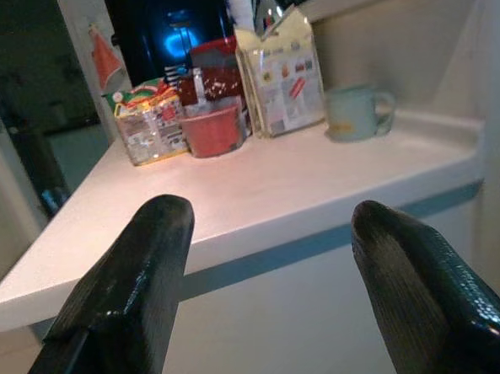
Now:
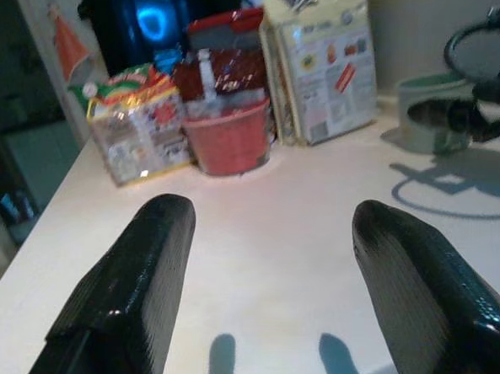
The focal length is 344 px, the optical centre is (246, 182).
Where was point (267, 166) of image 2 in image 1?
[239, 151]
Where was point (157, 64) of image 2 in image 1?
[167, 77]
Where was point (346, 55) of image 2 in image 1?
[296, 71]
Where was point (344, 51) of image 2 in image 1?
[295, 69]
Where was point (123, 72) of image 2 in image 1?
[142, 84]
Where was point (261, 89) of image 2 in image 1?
[239, 96]
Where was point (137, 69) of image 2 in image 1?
[152, 82]
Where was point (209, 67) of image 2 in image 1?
[201, 80]
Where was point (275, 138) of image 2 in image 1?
[251, 132]
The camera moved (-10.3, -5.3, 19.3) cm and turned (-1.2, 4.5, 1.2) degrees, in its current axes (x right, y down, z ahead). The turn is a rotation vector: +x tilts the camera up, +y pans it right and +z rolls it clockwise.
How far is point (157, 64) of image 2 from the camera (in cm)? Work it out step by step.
In image 1: (167, 77)
Lens distortion: small
Corrected for the turn = (167, 77) rotated by (1.2, -4.5, -1.2) degrees = (135, 69)
Disparity in x = 135 - 157 = -22 px
Pixels from centre = 135 - 246 = -111 px
Depth = (focal length * move right - pixels from centre * move ahead) / disparity = (344 * (-10.3) - (-111) * 19.3) / (-22) = (-3543.2 - (-2142.3)) / (-22) = -1400.9 / (-22) = 63.7 cm
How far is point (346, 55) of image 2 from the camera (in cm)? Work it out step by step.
In image 1: (296, 71)
Lens distortion: small
Corrected for the turn = (296, 71) rotated by (1.2, -4.5, -1.2) degrees = (267, 63)
Disparity in x = 267 - 346 = -79 px
Pixels from centre = 267 - 246 = 21 px
Depth = (focal length * move right - pixels from centre * move ahead) / disparity = (344 * (-10.3) - 21 * 19.3) / (-79) = (-3543.2 - 405.3) / (-79) = -3948.5 / (-79) = 50.0 cm
